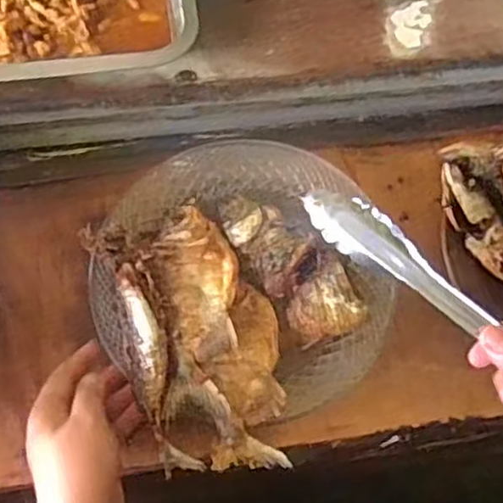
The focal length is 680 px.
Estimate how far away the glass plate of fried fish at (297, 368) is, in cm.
48.7
